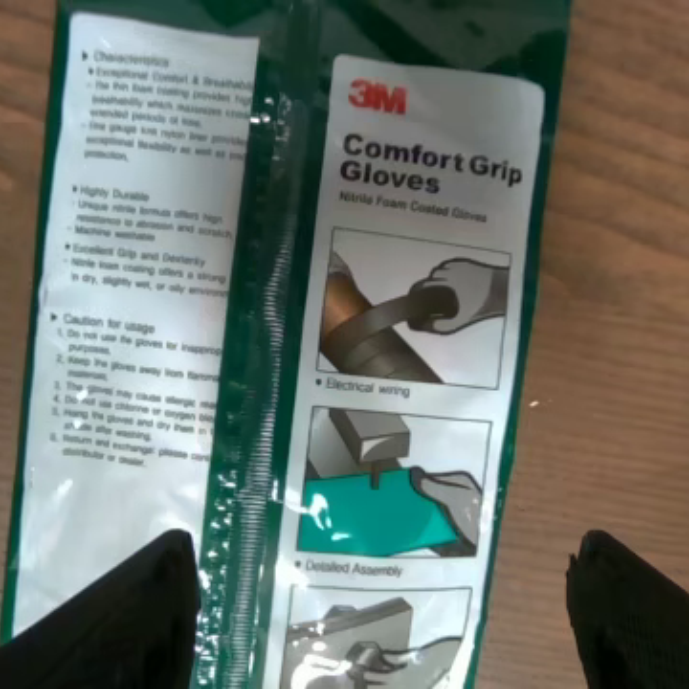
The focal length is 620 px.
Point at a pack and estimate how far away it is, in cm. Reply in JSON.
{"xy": [299, 142], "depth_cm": 16.3}
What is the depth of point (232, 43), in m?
0.163
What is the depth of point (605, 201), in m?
0.192
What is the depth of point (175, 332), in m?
0.160
